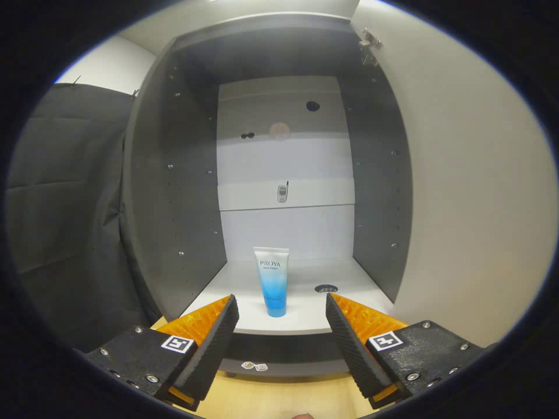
the cabinet floor at 303,314 z-depth (m) = 0.250
pixel 375,87 z distance from camera (m) = 0.219
camera depth of pixel 222,239 (m) = 0.472
nearest pick (pixel 369,284, pixel 424,184) = pixel 424,184
depth at pixel 381,266 (m) = 0.293
pixel 305,120 minus pixel 317,340 depth (m) = 0.232
